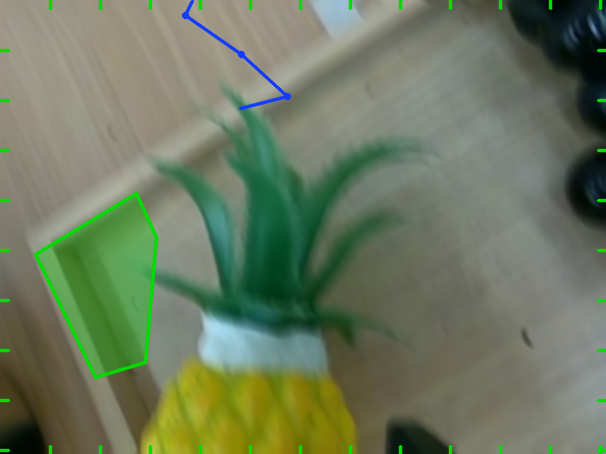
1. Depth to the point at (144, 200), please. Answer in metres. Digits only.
0.209
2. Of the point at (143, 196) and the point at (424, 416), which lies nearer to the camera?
point at (424, 416)
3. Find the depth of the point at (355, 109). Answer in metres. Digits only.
0.202
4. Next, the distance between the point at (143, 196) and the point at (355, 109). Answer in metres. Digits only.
0.076
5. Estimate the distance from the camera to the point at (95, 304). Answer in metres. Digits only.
0.211
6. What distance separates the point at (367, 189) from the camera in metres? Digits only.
0.196
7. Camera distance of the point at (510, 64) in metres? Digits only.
0.191
